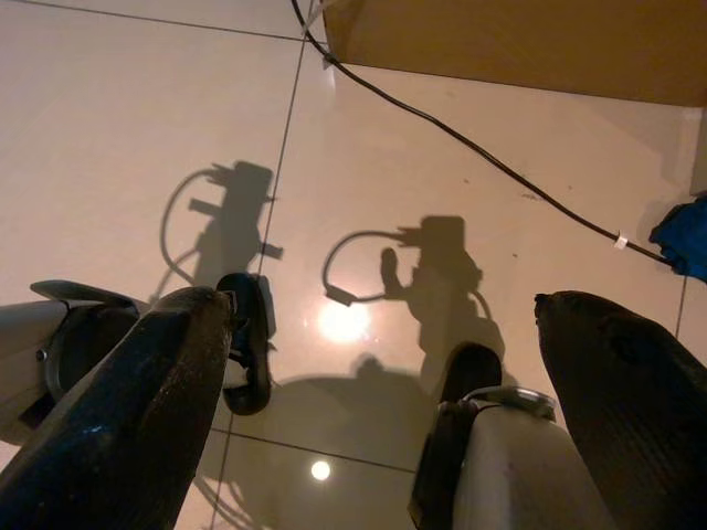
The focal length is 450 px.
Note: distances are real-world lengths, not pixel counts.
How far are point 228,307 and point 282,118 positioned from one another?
56.8 centimetres

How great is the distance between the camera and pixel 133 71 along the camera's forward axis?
2.089 feet

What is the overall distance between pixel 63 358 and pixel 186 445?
10.00 inches

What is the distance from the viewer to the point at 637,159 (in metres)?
0.603

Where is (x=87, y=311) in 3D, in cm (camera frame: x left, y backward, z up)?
(18.3, -30.4, -3.4)

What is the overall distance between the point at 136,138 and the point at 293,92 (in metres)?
0.233

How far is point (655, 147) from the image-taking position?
60.3 centimetres

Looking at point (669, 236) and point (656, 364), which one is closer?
point (656, 364)

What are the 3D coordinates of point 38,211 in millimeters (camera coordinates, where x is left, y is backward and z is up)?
(452, -633, 72)

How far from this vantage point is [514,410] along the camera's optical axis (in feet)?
0.929

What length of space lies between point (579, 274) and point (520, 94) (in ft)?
0.841

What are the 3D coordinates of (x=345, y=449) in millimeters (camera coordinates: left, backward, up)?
(15, -602, -253)

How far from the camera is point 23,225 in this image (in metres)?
0.632

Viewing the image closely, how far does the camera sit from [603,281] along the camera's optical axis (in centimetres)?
59.6

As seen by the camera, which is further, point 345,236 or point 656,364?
point 345,236

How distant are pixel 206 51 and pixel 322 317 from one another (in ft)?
1.342

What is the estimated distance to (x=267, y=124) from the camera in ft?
2.044

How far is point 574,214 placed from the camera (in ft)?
1.975

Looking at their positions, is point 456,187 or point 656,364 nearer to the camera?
point 656,364

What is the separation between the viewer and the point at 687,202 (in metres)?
0.596

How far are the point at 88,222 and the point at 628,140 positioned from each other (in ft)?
2.466
